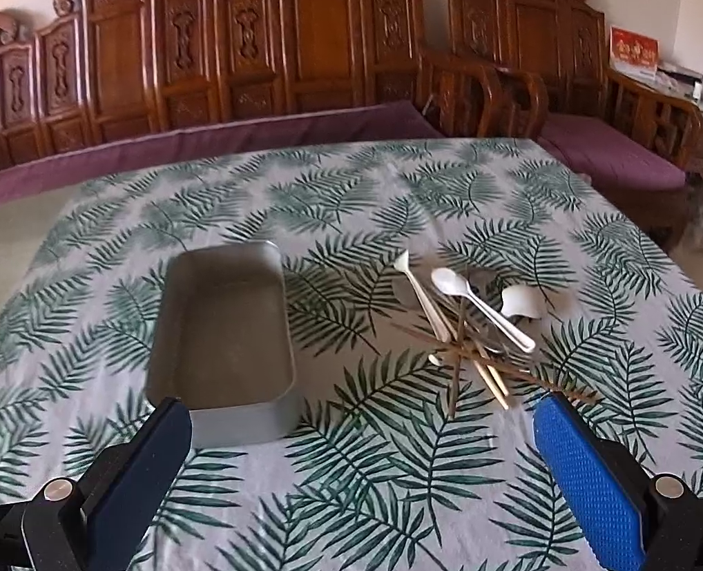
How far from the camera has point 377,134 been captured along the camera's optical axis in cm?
114.0

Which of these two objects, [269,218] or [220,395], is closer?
[220,395]

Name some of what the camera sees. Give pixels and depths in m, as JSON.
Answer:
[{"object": "metal tray", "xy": [226, 335], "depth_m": 0.411}]

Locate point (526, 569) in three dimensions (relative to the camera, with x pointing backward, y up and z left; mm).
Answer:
(-231, -201, -121)

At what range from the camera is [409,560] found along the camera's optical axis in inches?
9.70

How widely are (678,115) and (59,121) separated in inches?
85.89

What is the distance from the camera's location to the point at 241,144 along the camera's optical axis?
111.2 cm

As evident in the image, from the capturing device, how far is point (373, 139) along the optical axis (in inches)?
43.78

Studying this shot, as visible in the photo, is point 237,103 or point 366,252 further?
point 237,103

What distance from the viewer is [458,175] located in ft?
2.268

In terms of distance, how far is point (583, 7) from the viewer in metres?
1.236

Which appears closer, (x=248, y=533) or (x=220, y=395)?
(x=248, y=533)

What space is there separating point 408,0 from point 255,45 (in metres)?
0.541

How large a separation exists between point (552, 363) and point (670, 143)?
1.292 metres

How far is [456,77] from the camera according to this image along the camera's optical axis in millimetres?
1028

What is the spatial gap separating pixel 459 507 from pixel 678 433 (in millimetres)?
232

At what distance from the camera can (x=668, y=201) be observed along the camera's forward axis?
3.438 ft

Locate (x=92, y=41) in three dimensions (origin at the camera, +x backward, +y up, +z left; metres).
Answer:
(-1.091, 0.841, 0.909)
